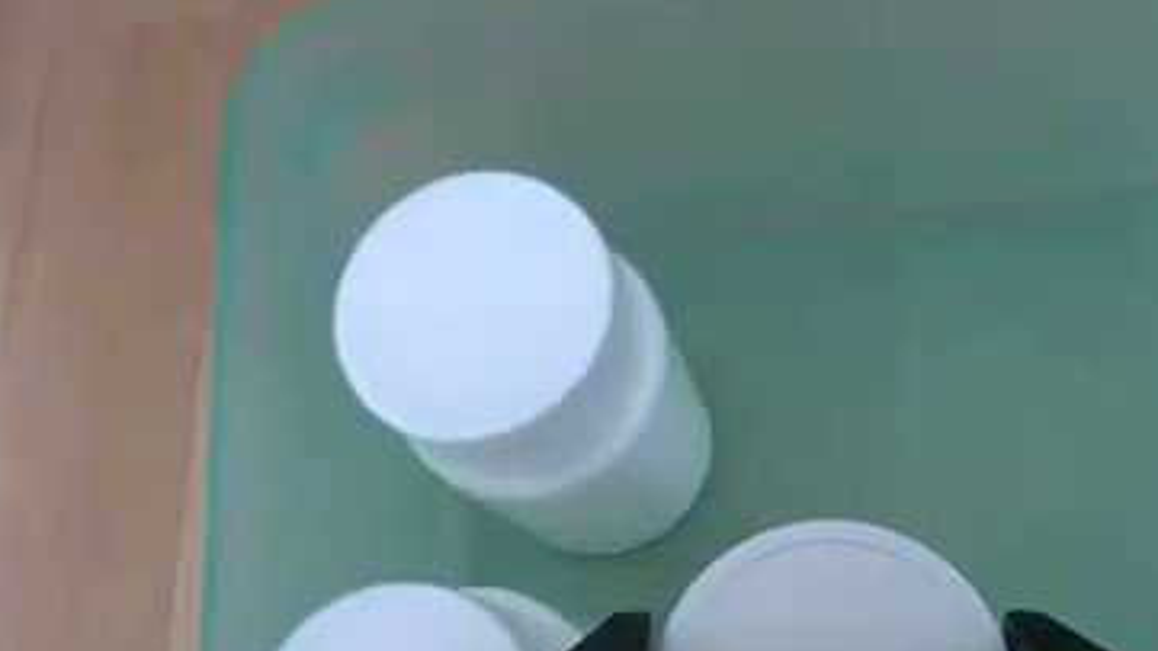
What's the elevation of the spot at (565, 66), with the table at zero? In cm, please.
Its height is 0.0cm.
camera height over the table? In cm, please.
The camera is at 18.2cm.
